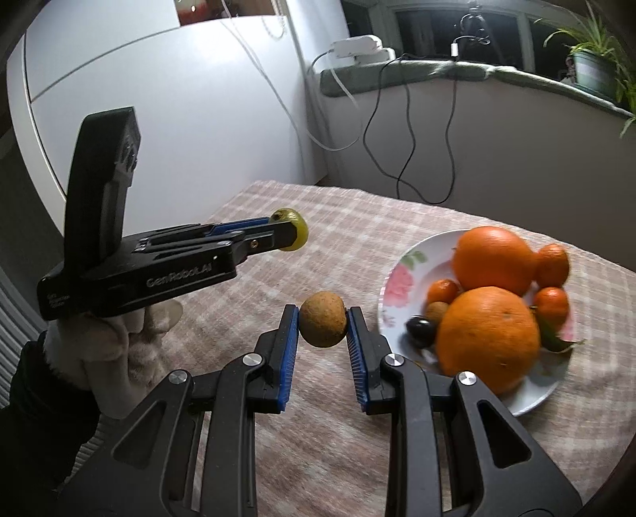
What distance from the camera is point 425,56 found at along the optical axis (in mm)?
394

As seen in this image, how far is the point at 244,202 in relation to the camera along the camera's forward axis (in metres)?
0.439

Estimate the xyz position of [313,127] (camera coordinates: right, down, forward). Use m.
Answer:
(-0.018, -0.353, 0.638)

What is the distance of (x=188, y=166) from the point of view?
39.7cm

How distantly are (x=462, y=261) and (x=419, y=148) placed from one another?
43.1cm

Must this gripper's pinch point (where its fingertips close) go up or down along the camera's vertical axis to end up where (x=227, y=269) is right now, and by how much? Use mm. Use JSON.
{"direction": "up", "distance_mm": 27}

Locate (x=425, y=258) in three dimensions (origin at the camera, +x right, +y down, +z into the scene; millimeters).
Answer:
(98, 7, 213)

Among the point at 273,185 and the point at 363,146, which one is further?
the point at 363,146

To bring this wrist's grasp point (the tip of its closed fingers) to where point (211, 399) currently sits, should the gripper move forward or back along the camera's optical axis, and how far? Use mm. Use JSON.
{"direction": "back", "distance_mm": 69}

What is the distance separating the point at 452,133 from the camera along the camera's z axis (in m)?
0.438

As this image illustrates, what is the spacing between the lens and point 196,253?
102mm

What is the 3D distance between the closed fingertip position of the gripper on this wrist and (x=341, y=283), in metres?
0.122

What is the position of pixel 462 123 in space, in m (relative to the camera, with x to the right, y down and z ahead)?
(0.307, -0.275, 0.409)

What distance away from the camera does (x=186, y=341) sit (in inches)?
9.07

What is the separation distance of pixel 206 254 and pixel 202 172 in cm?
39.7

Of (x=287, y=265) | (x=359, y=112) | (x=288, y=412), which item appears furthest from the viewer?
(x=359, y=112)

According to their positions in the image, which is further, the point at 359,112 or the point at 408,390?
the point at 359,112

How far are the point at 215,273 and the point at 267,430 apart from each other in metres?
0.133

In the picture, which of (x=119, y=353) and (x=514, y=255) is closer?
(x=119, y=353)

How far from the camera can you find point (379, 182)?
63.0 centimetres

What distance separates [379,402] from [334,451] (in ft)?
0.380

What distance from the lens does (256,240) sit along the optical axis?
0.498ft

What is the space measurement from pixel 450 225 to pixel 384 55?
46.6 centimetres

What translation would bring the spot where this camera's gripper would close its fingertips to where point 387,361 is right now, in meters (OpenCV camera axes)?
(0.022, 0.000, -0.055)

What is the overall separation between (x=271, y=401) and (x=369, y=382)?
0.101 ft

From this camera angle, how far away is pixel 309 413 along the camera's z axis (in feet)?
0.512

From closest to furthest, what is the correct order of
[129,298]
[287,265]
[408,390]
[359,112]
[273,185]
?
[408,390], [129,298], [287,265], [273,185], [359,112]
